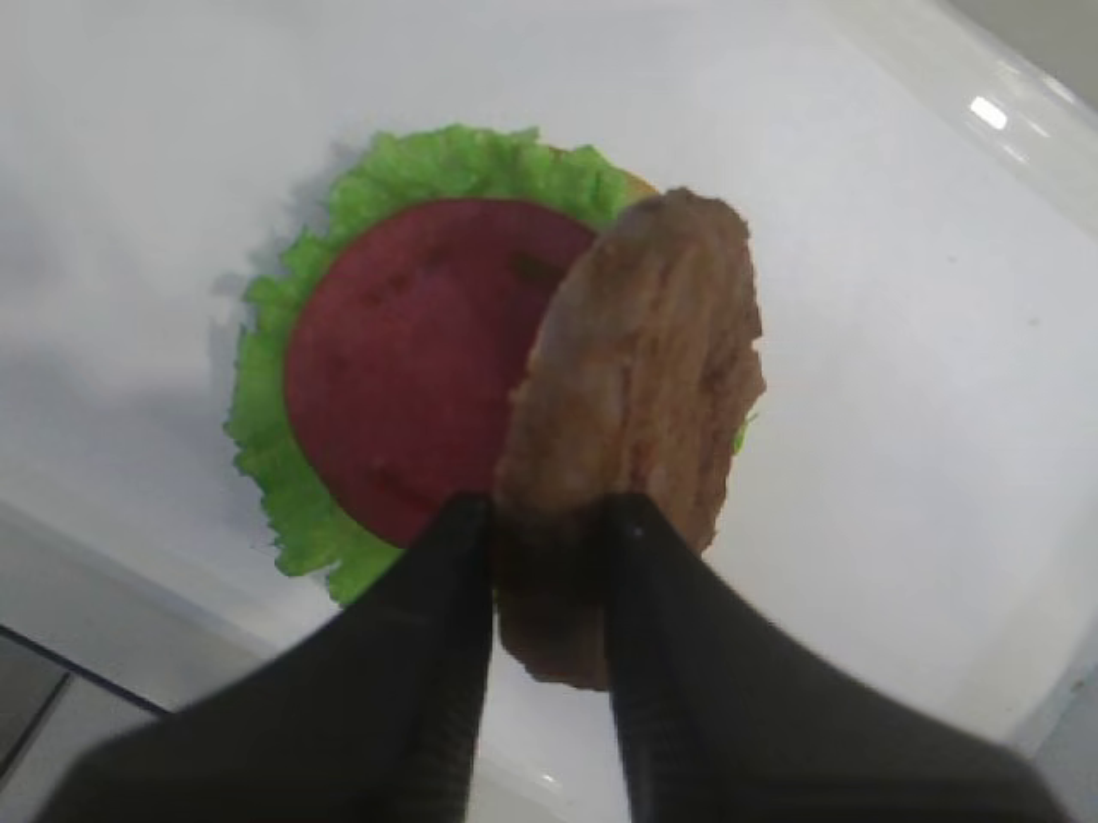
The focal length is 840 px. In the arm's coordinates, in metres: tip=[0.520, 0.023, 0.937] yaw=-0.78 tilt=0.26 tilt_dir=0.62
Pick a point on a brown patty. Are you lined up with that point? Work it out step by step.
Brown patty: pixel (639, 393)
Where the gripper would land: (550, 557)
Gap right in the image ≈ 0.013 m
Gap up in the image ≈ 0.024 m
Image right, in the arm's axes = (cos(yaw), sin(yaw)) = (cos(-0.78), sin(-0.78)) = (0.711, -0.703)
Image up, in the arm's axes = (-sin(yaw), cos(yaw)) = (0.703, 0.711)
Move = gap right * image right + gap up * image up = 0.013 * (0.711, -0.703) + 0.024 * (0.703, 0.711) = (0.026, 0.008) m
Target = tip + move = (0.520, 0.023) + (0.026, 0.008) = (0.546, 0.031) m
Distance to move = sqrt(0.026^2 + 0.008^2) = 0.027 m
Lined up (within 0.02 m)? 0.027 >= 0.02, so no
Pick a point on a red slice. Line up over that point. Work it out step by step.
Red slice: pixel (417, 326)
Where the gripper would land: (550, 557)
Gap right in the image ≈ -0.027 m
Gap up in the image ≈ 0.030 m
Image right, in the arm's axes = (cos(yaw), sin(yaw)) = (cos(-0.78), sin(-0.78)) = (0.711, -0.703)
Image up, in the arm's axes = (-sin(yaw), cos(yaw)) = (0.703, 0.711)
Move = gap right * image right + gap up * image up = -0.027 * (0.711, -0.703) + 0.030 * (0.703, 0.711) = (0.002, 0.040) m
Target = tip + move = (0.520, 0.023) + (0.002, 0.040) = (0.522, 0.063) m
Distance to move = sqrt(0.002^2 + 0.040^2) = 0.040 m
Lined up already (within 0.02 m)? 0.040 >= 0.02, so no
